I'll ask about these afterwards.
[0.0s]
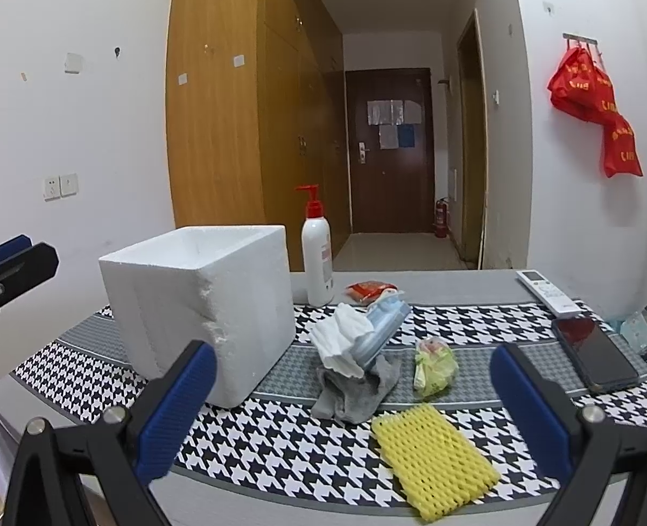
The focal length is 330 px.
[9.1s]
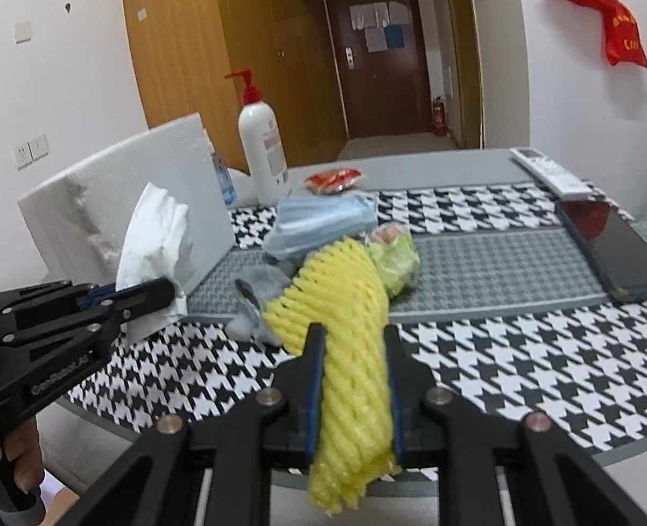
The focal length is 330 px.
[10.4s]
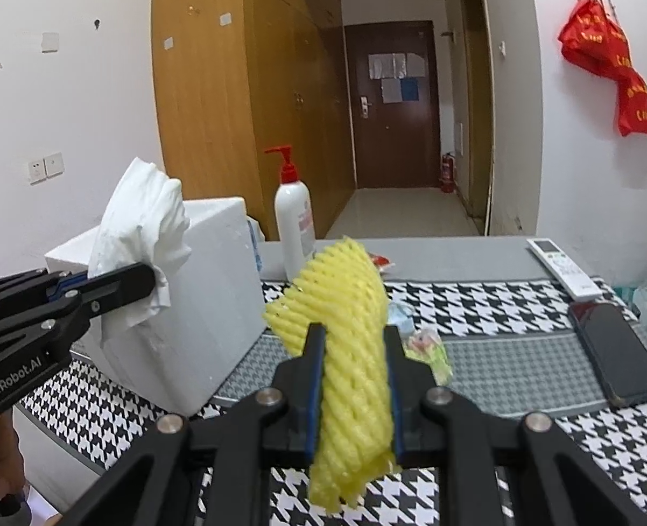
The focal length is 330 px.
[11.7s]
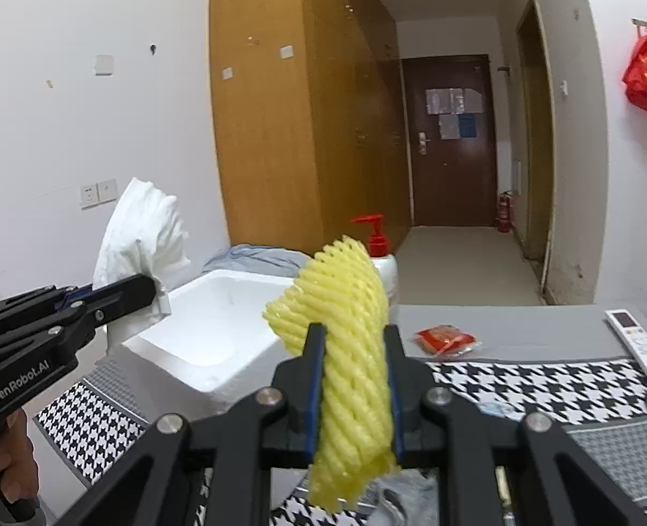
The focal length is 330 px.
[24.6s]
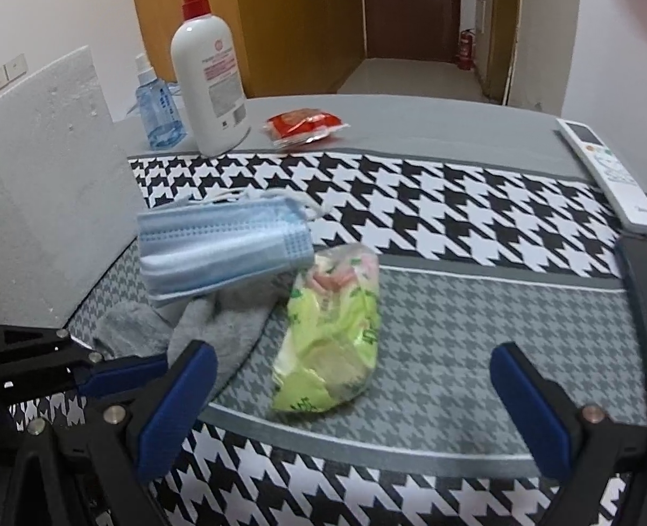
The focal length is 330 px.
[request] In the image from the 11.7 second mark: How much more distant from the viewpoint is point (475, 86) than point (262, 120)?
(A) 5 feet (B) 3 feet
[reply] A
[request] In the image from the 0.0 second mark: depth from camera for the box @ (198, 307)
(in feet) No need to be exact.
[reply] 1 foot
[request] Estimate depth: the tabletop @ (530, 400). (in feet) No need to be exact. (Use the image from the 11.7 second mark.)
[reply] 1 foot
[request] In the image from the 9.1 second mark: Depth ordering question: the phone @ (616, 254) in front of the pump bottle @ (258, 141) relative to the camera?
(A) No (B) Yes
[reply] B
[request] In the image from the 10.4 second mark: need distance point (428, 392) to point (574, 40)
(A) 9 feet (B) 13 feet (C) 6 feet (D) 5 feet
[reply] D
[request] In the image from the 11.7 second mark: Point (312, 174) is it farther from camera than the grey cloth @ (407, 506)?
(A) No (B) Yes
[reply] B
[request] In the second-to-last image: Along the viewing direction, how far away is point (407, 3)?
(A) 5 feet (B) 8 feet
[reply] B
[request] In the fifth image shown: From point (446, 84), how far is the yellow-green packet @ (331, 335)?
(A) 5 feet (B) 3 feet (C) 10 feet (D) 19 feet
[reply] C
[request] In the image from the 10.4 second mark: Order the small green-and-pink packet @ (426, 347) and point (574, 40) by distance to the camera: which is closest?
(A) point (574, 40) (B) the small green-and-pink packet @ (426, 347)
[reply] B
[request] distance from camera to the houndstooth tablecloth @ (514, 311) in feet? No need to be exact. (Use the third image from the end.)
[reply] 1 foot
